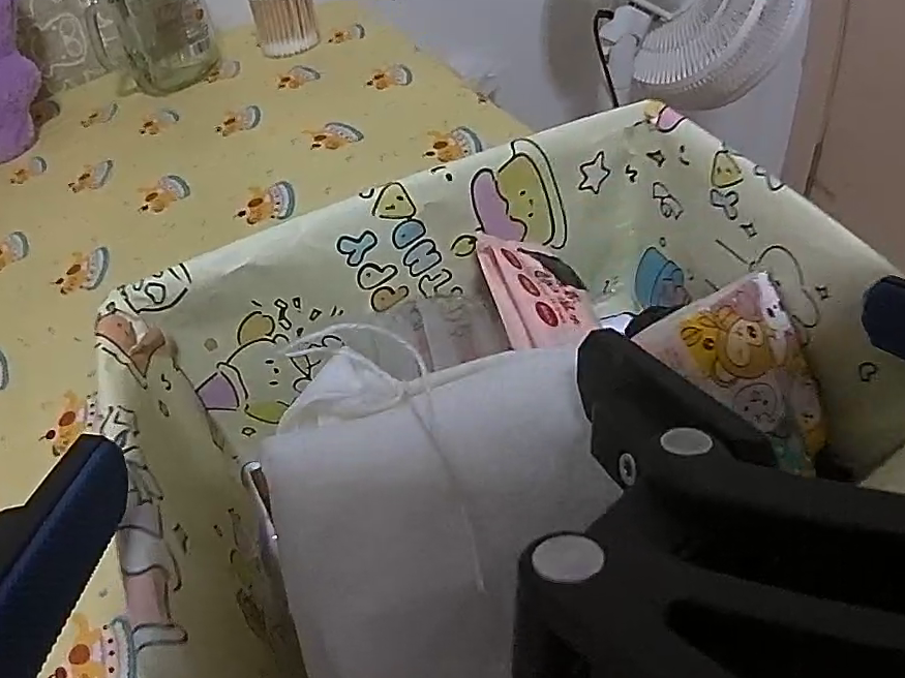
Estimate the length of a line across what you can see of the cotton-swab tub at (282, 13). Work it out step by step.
Physical span ≈ 5.6 cm
Edge pixels: (253, 20), (315, 5)
Apparent span = √((315 - 253)² + (20 - 5)²) = 64 px
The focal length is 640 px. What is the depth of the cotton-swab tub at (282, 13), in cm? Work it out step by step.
Distance from the camera = focal length · physical span / apparent span = 640 · 5.6 / 64 = 56.0 cm
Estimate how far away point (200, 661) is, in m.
0.10
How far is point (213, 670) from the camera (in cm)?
9.7
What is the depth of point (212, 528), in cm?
14.7
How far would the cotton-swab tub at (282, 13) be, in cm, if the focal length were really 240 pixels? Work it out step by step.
Distance from the camera = focal length · physical span / apparent span = 240 · 5.6 / 64 = 21.0 cm
